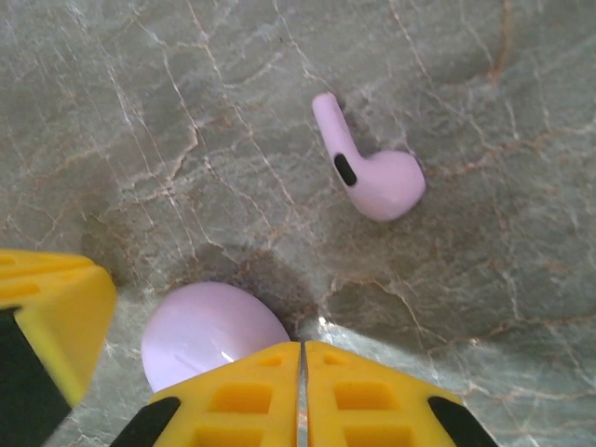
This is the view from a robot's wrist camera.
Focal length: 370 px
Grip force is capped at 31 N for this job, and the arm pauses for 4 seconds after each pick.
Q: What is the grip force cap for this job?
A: 31 N
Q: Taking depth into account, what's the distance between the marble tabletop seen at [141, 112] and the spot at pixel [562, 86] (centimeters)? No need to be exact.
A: Approximately 11 cm
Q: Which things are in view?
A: An earbud, a rounded lavender object, yellow gripper fingers, a stone-look surface
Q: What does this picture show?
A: A lavender wireless earbud and a rounded, glossy lavender object lie on a grey veined surface, with yellow gripper fingers at the edge of the view.
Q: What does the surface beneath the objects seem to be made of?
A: It seems to be made of marble or a similar veined stone.
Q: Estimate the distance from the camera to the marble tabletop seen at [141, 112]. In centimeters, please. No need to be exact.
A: Approximately 11 cm
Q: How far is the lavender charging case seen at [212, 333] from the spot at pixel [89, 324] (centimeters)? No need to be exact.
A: Approximately 4 cm
